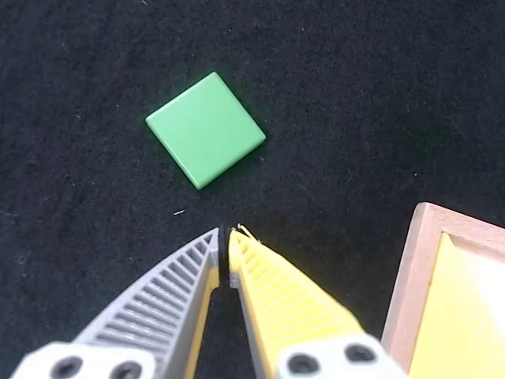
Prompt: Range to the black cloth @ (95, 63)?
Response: 6 in

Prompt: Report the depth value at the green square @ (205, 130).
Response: 6 in

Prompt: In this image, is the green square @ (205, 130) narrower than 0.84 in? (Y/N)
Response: N

